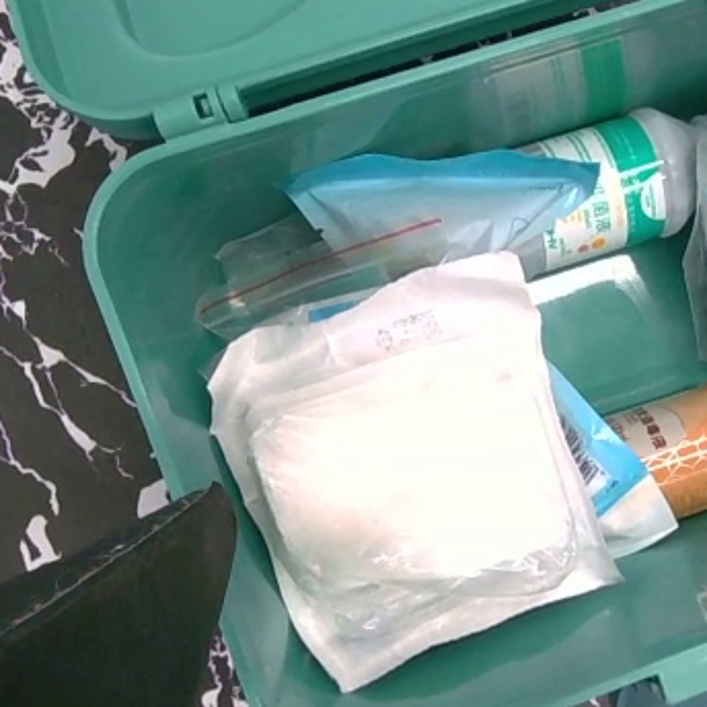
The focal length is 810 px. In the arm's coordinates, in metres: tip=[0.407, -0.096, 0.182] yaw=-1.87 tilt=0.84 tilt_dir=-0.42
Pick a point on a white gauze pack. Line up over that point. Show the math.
White gauze pack: at (389, 434)
Going straight down, the gripper lands at: (437, 464)
Error right in the picture ≈ -0.013 m
Error up in the picture ≈ 0.009 m
Picture right, in the arm's axes = (cos(yaw), sin(yaw)) = (cos(-1.87), sin(-1.87)) = (-0.295, -0.956)
Picture up, in the arm's axes = (-sin(yaw), cos(yaw)) = (0.956, -0.295)
Move = error right × picture right + error up × picture up = -0.013 × (-0.295, -0.956) + 0.009 × (0.956, -0.295) = (0.012, 0.010) m
New position = tip + move = (0.407, -0.096) + (0.012, 0.010) = (0.419, -0.086) m
Length of the move = √(0.012² + 0.010²) = 0.016 m
Lined up to begin with (within 0.02 m)? 0.016 < 0.02, so yes
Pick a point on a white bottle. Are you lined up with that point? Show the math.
White bottle: at (644, 198)
Going straight down, the gripper lands at: (437, 464)
Error right in the picture ≈ 0.074 m
Error up in the picture ≈ 0.083 m
Picture right, in the arm's axes = (cos(yaw), sin(yaw)) = (cos(-1.87), sin(-1.87)) = (-0.295, -0.956)
Picture up, in the arm's axes = (-sin(yaw), cos(yaw)) = (0.956, -0.295)
Move = error right × picture right + error up × picture up = 0.074 × (-0.295, -0.956) + 0.083 × (0.956, -0.295) = (0.058, -0.095) m
New position = tip + move = (0.407, -0.096) + (0.058, -0.095) = (0.465, -0.191) m
Length of the move = √(0.058² + (-0.095)²) = 0.111 m
Lined up (within 0.02 m)? 0.111 ≥ 0.02, so no
